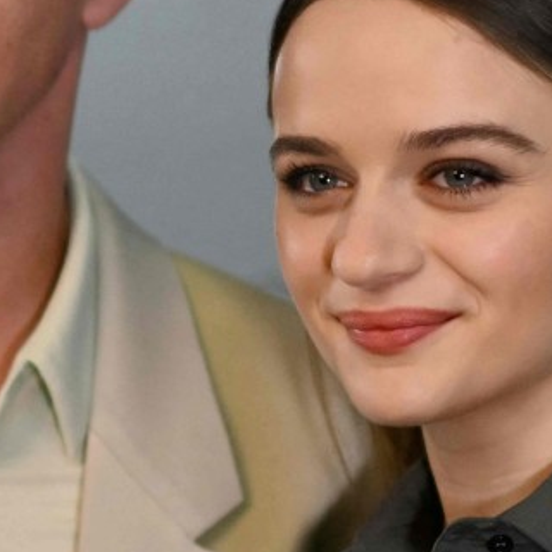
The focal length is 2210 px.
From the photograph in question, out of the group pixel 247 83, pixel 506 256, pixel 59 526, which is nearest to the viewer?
pixel 506 256

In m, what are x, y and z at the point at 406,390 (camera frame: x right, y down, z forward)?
(0.10, 0.09, 1.70)

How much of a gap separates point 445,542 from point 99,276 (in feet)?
1.75

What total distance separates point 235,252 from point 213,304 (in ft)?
18.9

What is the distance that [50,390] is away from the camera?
78.8 inches

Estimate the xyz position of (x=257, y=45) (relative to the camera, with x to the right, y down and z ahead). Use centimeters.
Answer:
(-6, -82, 786)

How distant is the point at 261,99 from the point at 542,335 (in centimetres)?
623

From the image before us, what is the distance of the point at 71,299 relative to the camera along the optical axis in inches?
81.3

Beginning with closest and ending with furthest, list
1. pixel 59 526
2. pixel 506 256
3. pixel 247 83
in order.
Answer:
pixel 506 256 → pixel 59 526 → pixel 247 83

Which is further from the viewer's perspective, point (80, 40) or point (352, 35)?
point (80, 40)

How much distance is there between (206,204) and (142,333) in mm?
5834

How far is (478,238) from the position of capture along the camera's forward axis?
166 centimetres

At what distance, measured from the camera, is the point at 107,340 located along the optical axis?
6.74 feet

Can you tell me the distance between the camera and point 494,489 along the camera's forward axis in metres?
1.80

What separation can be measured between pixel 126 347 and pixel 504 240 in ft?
1.67

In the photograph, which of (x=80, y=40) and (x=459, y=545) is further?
(x=80, y=40)

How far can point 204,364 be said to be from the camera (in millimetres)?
2081

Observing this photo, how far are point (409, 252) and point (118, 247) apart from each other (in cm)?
53

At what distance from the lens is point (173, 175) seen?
309 inches

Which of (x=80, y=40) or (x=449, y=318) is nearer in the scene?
(x=449, y=318)

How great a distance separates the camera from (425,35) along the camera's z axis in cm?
168

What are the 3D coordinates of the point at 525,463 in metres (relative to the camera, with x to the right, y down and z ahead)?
(0.20, 0.15, 1.78)

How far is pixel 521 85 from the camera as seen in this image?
1.67 meters
